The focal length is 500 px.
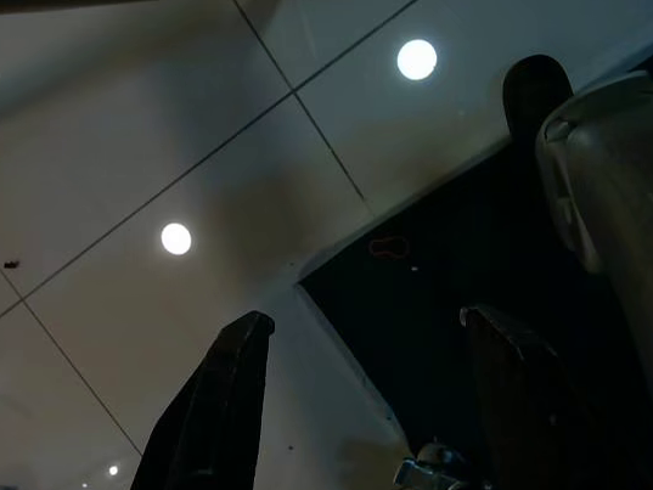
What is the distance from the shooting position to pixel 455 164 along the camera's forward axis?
60.6 cm

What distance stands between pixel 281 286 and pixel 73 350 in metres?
0.40

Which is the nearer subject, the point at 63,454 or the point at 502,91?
the point at 502,91

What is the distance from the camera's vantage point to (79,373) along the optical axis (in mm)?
828

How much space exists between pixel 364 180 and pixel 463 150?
0.416ft

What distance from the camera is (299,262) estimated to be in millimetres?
683

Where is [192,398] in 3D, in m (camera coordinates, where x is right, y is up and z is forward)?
(-0.021, -0.025, 0.079)

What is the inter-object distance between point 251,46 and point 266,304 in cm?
34.6

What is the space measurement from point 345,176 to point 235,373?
57.1cm

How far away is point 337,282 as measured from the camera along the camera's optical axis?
674 mm

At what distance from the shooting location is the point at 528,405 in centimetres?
8.0

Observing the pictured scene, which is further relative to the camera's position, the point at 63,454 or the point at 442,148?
the point at 63,454

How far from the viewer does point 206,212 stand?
0.70 meters

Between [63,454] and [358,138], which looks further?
[63,454]

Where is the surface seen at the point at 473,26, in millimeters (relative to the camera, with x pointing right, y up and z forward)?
(169, 251, 573)

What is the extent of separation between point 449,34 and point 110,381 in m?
0.73

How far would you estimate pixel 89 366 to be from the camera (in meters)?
0.82

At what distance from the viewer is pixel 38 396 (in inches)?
33.92

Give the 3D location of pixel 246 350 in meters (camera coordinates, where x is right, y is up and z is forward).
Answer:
(-0.015, -0.019, 0.091)

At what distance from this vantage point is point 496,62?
57.3 cm

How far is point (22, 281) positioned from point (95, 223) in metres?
0.18
